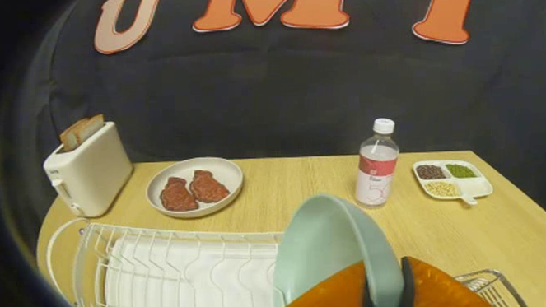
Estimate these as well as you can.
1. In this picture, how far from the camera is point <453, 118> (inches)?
about 22.6in
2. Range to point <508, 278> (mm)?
about 220mm
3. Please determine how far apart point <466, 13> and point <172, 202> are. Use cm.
about 77.1cm
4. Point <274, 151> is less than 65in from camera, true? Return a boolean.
true
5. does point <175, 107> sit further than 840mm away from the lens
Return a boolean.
false
